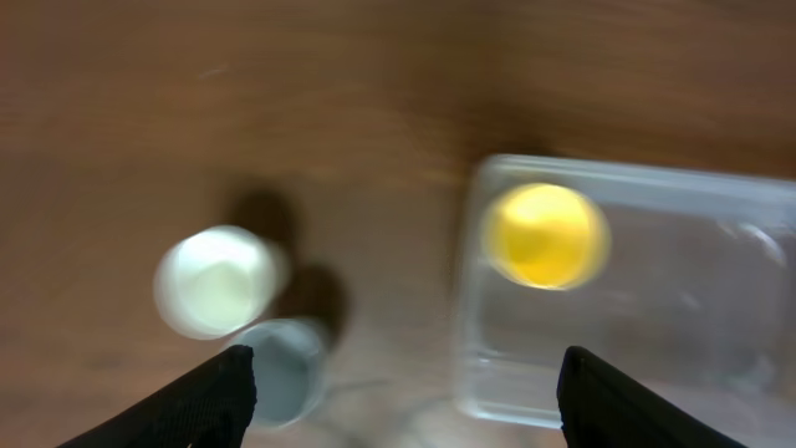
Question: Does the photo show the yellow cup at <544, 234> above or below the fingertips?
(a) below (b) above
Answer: (b) above

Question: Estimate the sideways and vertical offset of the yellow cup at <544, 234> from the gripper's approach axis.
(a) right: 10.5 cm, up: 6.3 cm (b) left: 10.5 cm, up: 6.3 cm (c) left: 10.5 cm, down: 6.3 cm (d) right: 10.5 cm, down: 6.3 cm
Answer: (d) right: 10.5 cm, down: 6.3 cm

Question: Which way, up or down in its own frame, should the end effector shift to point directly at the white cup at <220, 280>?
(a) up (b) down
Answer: (b) down

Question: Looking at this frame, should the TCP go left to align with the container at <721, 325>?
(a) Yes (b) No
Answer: (b) No

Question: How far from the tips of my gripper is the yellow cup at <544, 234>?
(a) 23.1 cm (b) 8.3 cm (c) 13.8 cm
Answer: (a) 23.1 cm

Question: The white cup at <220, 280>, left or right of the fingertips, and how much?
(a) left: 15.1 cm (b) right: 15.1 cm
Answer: (a) left: 15.1 cm

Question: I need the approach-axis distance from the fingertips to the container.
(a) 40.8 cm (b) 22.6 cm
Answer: (b) 22.6 cm

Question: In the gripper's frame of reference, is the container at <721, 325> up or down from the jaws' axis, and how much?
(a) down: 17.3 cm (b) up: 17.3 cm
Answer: (a) down: 17.3 cm

